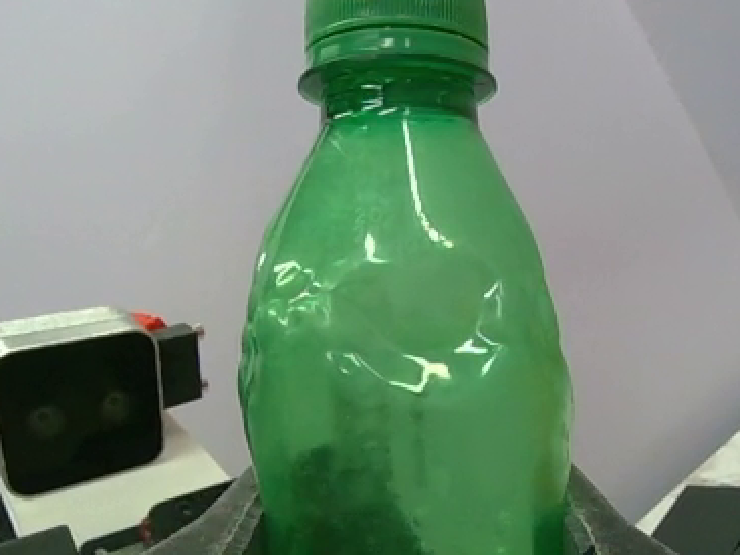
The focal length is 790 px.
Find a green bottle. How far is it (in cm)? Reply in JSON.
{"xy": [406, 380], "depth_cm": 10.7}
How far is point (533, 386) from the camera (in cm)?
11.4
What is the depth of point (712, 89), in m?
0.845
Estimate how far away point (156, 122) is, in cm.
67.4
